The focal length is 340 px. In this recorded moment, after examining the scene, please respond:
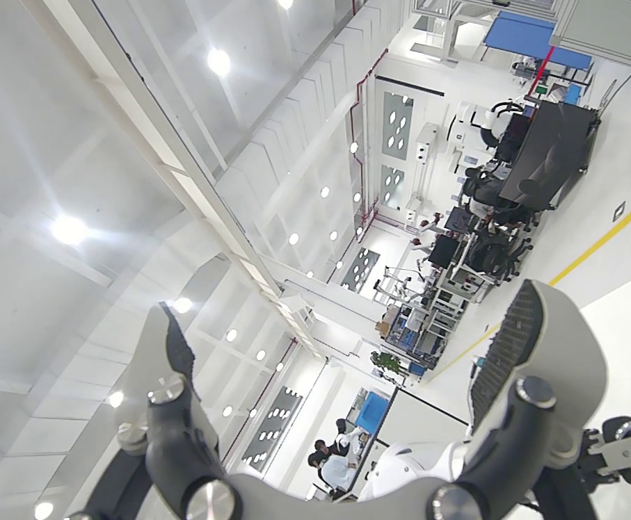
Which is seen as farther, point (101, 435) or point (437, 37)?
point (437, 37)

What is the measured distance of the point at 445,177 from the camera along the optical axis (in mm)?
6796

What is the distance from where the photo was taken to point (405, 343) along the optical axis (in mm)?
5793

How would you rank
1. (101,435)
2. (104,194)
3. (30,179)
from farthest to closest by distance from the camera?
(101,435) → (104,194) → (30,179)

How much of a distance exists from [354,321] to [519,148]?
3.397m

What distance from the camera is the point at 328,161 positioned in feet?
22.754

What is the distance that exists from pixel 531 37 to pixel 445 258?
3948 mm

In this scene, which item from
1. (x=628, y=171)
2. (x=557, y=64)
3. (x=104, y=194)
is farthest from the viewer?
(x=557, y=64)

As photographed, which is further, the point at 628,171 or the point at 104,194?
the point at 104,194

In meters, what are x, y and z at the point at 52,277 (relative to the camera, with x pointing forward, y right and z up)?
(3.595, -2.897, -0.179)

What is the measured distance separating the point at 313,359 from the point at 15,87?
629.7 cm

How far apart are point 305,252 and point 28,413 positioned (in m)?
5.139

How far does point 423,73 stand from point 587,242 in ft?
16.551

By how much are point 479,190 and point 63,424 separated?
6.076m

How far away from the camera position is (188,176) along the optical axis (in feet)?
12.885

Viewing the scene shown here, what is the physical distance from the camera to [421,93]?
6.543 m

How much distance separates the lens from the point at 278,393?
23.067ft

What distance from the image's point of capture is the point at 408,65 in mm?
6430

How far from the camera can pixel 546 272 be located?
10.762 feet

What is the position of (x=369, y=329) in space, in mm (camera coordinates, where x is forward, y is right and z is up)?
(5568, 936, -1179)

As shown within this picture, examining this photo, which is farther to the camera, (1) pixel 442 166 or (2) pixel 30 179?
(1) pixel 442 166

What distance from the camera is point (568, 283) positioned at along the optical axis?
260.3 cm

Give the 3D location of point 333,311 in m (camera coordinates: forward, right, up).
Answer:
(5.758, 0.347, -0.898)
